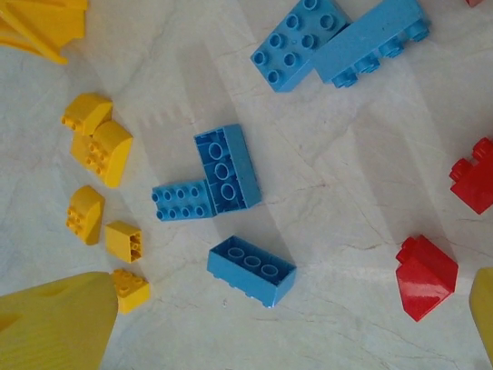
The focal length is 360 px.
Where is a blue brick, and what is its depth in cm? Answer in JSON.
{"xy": [318, 18], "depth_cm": 21.0}
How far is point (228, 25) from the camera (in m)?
0.267
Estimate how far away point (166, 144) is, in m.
0.323
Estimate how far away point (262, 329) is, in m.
0.310
